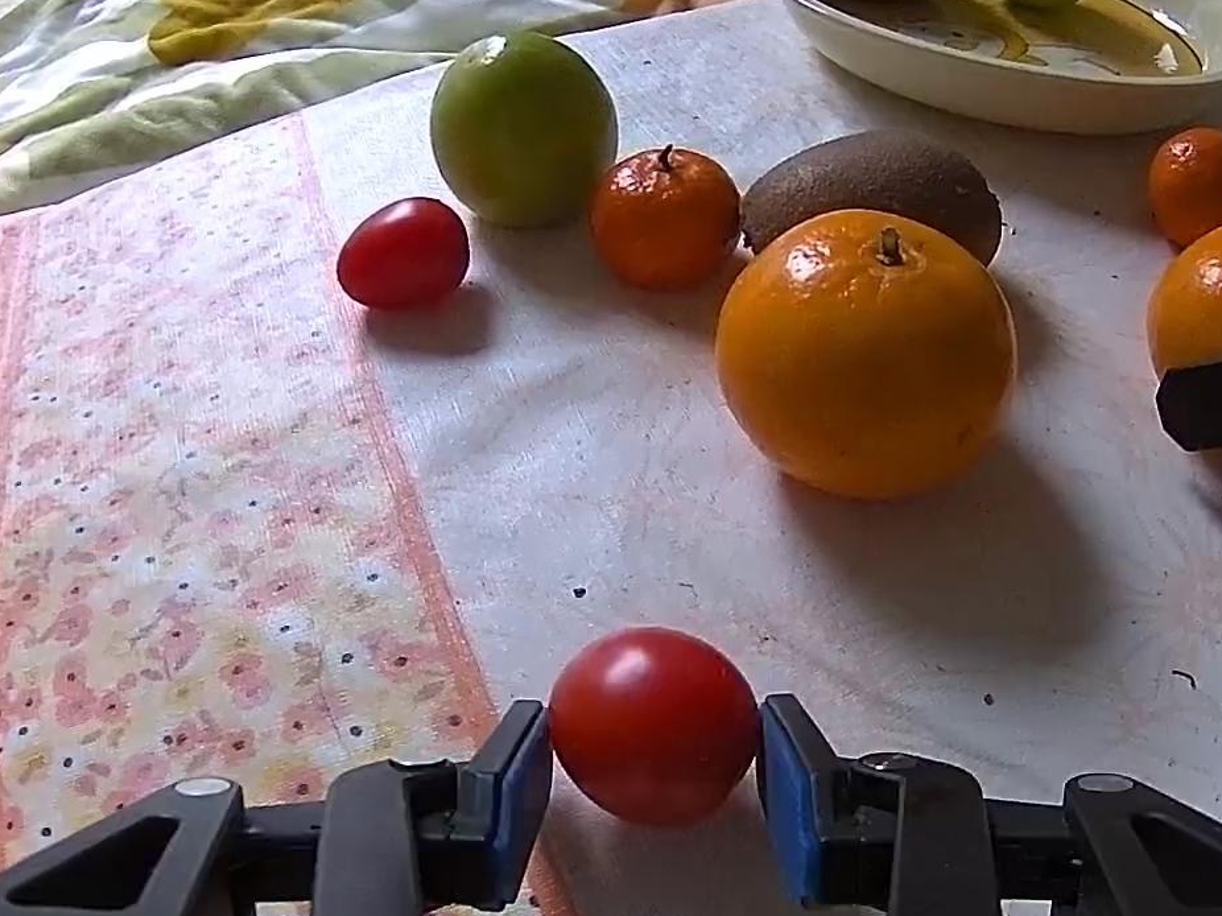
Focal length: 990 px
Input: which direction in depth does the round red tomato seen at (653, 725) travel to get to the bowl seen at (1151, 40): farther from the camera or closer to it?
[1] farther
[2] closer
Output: [1] farther
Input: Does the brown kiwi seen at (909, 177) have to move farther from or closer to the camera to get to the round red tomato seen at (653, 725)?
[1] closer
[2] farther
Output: [1] closer
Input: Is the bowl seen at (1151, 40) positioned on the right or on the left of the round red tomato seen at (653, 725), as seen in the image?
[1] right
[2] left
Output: [1] right
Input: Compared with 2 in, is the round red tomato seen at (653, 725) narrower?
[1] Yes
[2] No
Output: [1] Yes
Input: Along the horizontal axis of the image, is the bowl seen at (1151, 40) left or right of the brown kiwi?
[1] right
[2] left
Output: [1] right
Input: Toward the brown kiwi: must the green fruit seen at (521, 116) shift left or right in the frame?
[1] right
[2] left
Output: [1] right
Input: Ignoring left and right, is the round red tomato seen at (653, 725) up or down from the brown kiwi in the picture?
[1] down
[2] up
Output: [1] down
